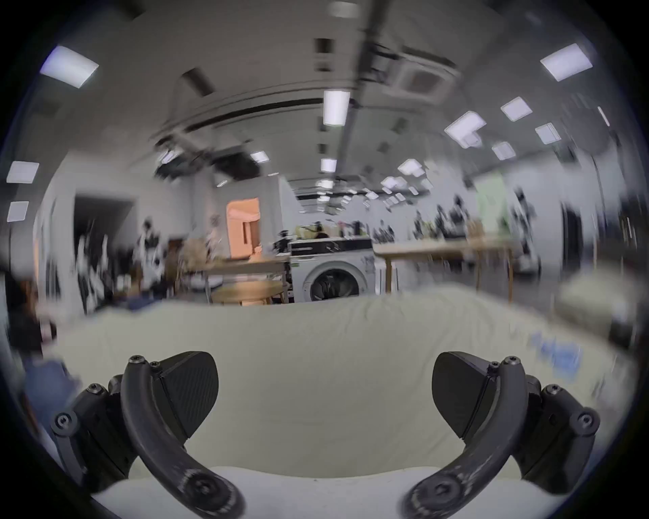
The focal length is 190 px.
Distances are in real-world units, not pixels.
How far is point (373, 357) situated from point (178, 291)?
4.362 m

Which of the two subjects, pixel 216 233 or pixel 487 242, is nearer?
pixel 487 242

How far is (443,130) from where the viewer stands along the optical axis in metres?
5.054

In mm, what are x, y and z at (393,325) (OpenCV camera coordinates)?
(222, 212, 569)

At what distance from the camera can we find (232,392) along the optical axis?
0.970ft

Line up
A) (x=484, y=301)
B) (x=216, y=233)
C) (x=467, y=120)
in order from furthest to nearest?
(x=216, y=233), (x=467, y=120), (x=484, y=301)

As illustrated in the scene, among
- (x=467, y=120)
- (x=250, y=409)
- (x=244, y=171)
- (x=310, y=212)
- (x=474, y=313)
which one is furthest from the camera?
(x=310, y=212)

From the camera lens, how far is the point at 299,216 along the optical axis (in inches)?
311.42

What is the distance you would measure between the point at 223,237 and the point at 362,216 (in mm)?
5561

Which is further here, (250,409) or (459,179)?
(459,179)

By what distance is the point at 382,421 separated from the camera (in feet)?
0.756

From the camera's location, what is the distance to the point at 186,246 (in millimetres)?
1300

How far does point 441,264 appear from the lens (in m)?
4.258

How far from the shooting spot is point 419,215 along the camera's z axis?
19.759 feet

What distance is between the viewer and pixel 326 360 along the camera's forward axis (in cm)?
42.4

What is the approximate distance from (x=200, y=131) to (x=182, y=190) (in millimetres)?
1992

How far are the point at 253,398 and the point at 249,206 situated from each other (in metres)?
6.777

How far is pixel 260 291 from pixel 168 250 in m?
4.329

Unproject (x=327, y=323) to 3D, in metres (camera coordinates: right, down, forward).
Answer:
(0.011, 0.219, 0.639)

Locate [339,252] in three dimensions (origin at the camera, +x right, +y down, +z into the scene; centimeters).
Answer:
(9.9, -4.5, 128.3)

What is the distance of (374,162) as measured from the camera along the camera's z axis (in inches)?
292.84

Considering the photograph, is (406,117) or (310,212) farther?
(310,212)

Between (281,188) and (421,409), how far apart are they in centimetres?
665.5
